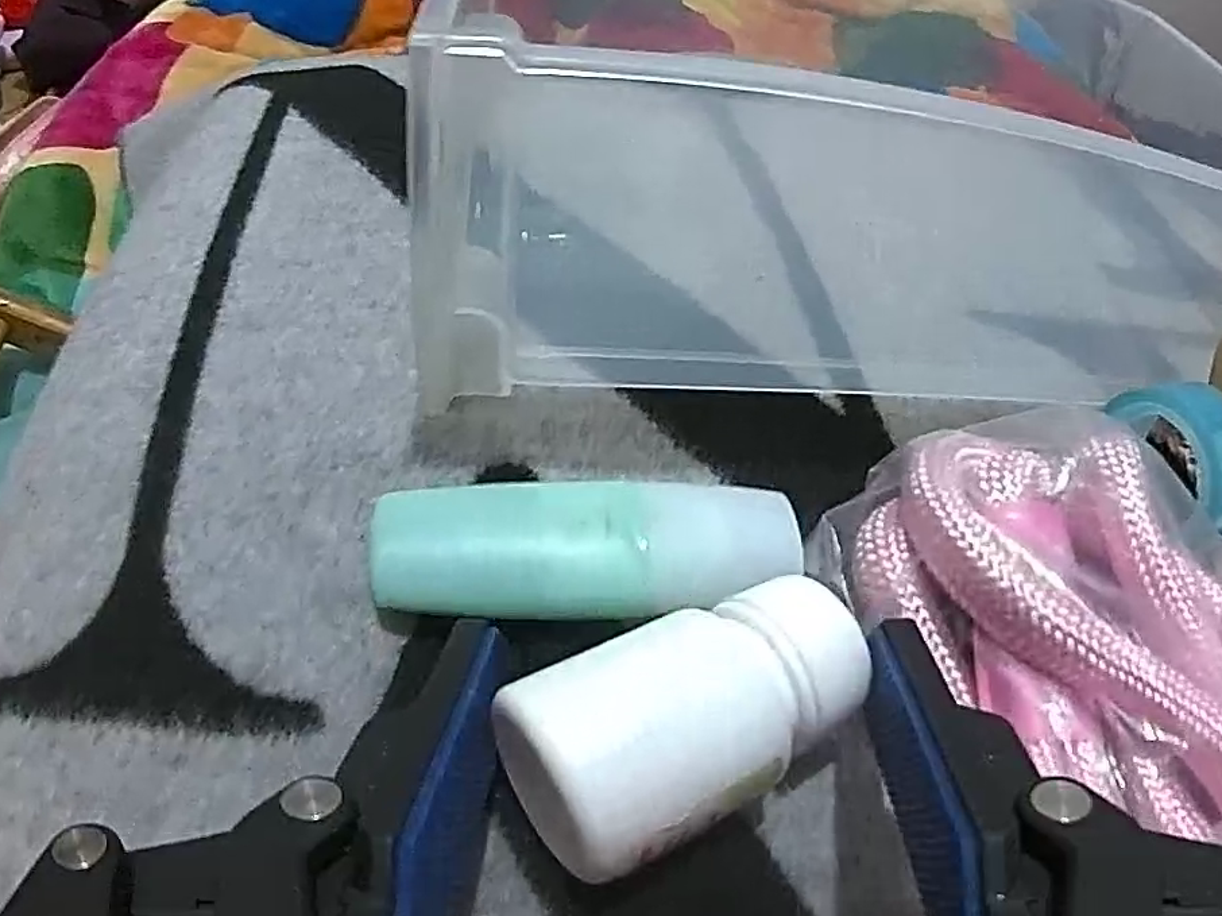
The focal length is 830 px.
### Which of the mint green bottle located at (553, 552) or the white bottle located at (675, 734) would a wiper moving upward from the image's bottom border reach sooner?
The white bottle.

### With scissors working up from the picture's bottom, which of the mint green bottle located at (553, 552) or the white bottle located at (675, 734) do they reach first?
The white bottle.

